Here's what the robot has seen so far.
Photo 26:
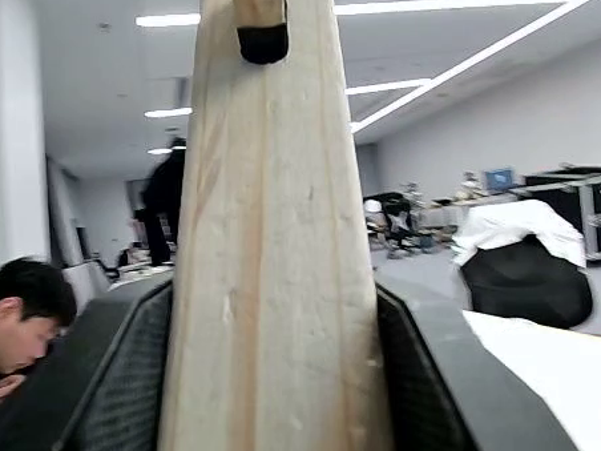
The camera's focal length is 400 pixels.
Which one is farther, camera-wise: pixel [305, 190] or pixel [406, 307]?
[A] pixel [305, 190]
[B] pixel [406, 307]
A

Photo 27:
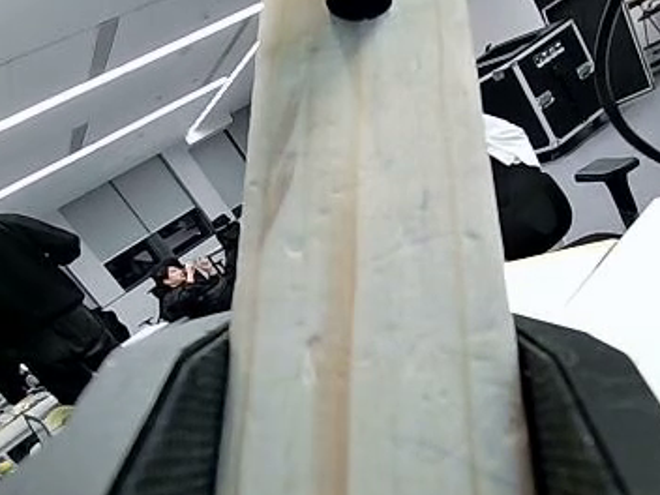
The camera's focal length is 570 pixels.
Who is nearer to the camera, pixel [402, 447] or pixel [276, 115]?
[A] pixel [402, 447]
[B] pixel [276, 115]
A

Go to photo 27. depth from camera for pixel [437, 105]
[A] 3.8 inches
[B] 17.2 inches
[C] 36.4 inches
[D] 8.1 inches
A

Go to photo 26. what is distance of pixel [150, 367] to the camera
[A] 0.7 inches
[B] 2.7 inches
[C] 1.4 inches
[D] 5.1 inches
B

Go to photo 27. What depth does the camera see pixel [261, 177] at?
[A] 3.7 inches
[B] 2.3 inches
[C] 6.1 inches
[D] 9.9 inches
A

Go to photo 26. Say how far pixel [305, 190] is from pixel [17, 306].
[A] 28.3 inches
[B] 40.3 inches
B

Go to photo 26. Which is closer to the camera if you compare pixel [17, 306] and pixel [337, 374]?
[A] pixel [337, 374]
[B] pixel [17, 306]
A

